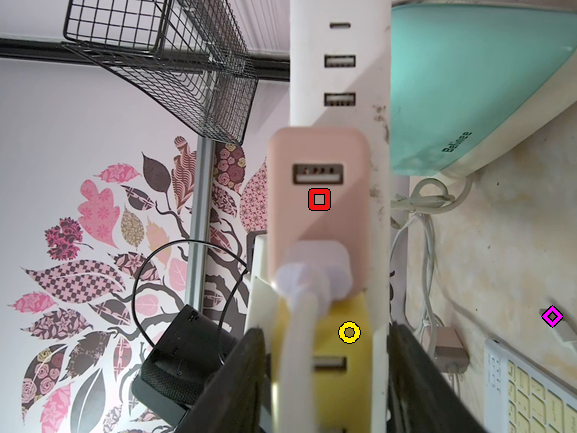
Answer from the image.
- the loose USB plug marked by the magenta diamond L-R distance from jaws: 18 centimetres right
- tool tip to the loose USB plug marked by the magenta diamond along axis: 10 centimetres
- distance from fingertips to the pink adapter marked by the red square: 5 centimetres
